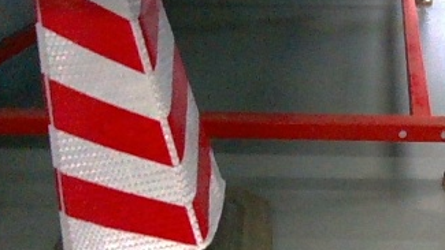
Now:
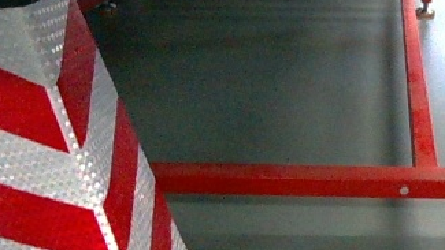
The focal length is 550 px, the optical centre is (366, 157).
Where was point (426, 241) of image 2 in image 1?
[421, 182]
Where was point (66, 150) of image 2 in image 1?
[142, 72]
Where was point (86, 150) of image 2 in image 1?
[157, 73]
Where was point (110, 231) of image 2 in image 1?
[171, 140]
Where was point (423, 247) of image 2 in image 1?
[419, 187]
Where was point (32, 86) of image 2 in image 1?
[120, 20]
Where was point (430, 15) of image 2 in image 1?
[428, 3]
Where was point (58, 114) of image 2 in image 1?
[138, 42]
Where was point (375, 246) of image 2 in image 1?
[378, 186]
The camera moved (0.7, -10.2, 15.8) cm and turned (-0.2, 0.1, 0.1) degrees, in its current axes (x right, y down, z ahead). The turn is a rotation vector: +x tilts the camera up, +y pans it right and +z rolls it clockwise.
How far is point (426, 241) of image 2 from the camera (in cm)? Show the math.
Match in image 1: (421, 182)
Lens distortion: small
Without the rotation = (421, 182) rotated by (0.2, -0.1, -0.1) degrees = (420, 180)
Parallax in y = 180 - 241 = -61 px
Pixels from centre = 180 - 157 = 23 px
Depth = (focal length * move down - pixels from centre * move ahead) / parallax = (550 * (-10.2) - 23 * 15.8) / (-61) = (-5610 - 363.4) / (-61) = -5973.4 / (-61) = 97.9 cm
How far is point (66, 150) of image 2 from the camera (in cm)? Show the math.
Match in image 1: (142, 72)
Lens distortion: small
Without the rotation = (142, 72) rotated by (0.2, -0.1, -0.1) degrees = (141, 70)
Parallax in y = 70 - 150 = -80 px
Pixels from centre = 70 - 157 = -87 px
Depth = (focal length * move down - pixels from centre * move ahead) / parallax = (550 * (-10.2) - (-87) * 15.8) / (-80) = (-5610 - (-1374.6)) / (-80) = -4235.4 / (-80) = 52.9 cm
